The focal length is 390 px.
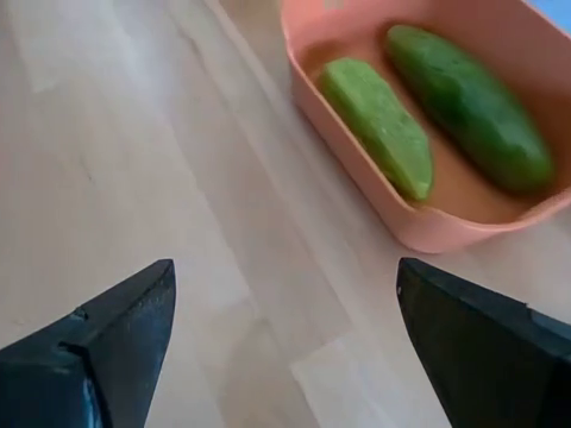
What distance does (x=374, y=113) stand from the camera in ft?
0.86

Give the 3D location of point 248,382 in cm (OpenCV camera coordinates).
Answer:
(-2.2, 9.9, 22.7)

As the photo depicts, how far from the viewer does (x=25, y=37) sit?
1.113 feet

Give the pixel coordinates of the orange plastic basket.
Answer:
(439,202)

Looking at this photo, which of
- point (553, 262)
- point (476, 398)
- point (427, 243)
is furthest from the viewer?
point (553, 262)

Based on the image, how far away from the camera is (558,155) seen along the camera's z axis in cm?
27.0

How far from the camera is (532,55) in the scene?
268 millimetres

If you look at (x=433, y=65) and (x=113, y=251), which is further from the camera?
(x=433, y=65)

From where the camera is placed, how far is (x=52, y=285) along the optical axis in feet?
0.80

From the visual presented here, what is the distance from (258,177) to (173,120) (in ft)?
0.29

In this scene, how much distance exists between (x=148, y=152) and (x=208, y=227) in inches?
3.20

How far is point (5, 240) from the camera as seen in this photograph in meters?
0.25

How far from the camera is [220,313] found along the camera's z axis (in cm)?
24.3

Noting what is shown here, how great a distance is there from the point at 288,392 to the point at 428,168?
16.0 centimetres

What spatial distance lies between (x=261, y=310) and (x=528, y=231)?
19.2 cm

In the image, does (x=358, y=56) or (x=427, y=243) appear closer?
(x=427, y=243)

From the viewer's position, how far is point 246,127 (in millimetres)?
307

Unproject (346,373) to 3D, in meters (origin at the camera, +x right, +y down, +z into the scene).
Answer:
(0.036, 0.095, 0.233)
